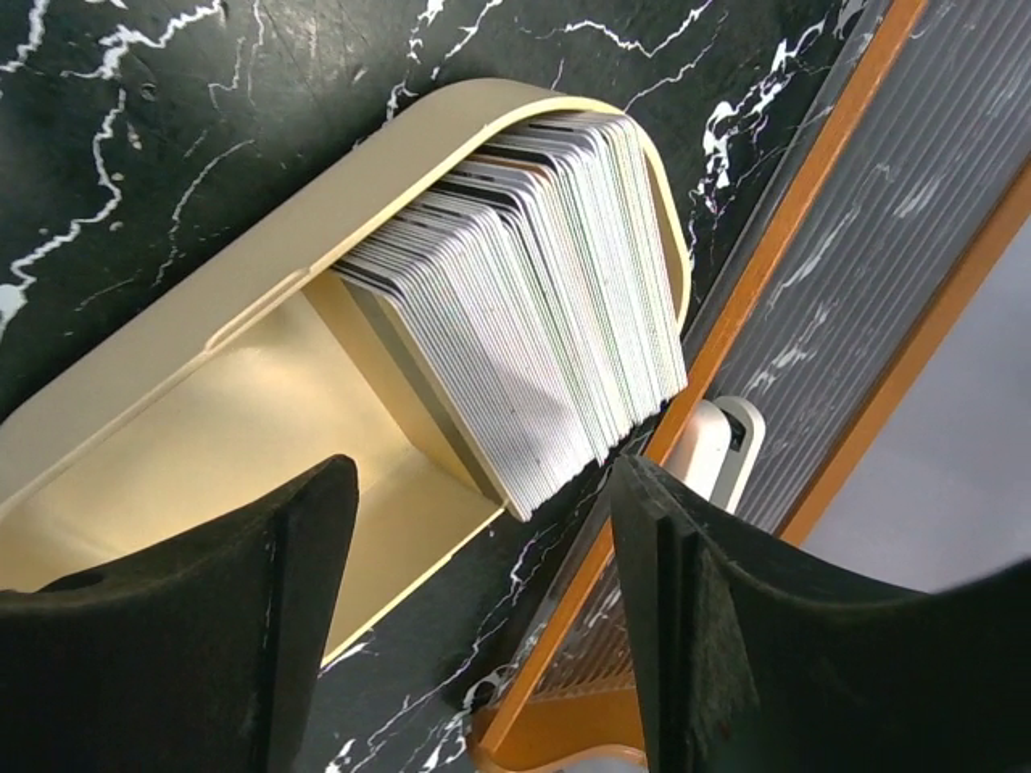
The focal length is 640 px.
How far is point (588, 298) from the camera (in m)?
0.15
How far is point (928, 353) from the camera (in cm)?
35.2
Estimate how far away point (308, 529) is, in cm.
10.8
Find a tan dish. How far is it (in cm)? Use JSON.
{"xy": [255, 374], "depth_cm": 17.1}
